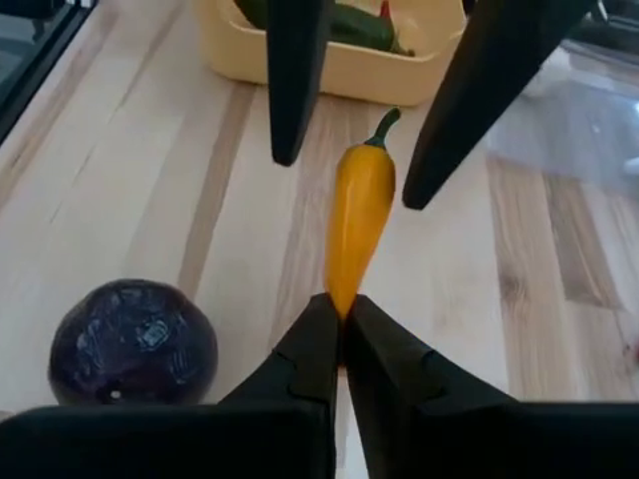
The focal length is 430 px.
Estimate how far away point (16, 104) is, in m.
0.284
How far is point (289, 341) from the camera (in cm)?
7.8
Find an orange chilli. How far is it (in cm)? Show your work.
Pixel: (358, 212)
Opposite edges: (331, 209), (388, 218)
Apparent span = √((388 - 331)² + (218 - 209)²) = 58 px
True span ≈ 1.3 cm
Depth = focal length × true span / apparent span = 430 × 1.3 / 58 = 9.6 cm
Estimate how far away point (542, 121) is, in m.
0.349
